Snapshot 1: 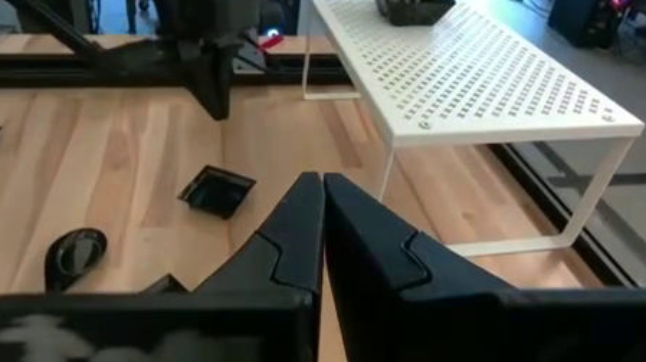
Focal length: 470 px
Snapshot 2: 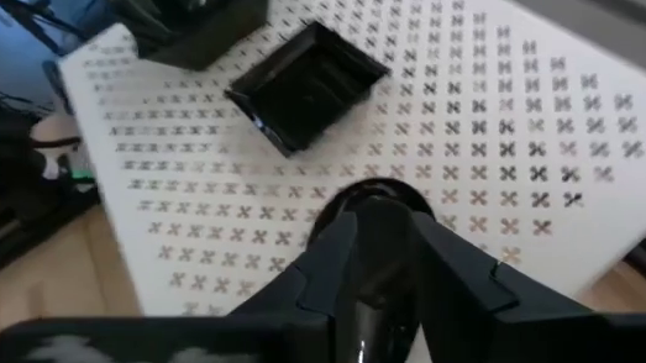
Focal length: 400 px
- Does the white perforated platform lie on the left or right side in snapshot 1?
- right
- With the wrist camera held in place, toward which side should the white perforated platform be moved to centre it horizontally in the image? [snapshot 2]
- left
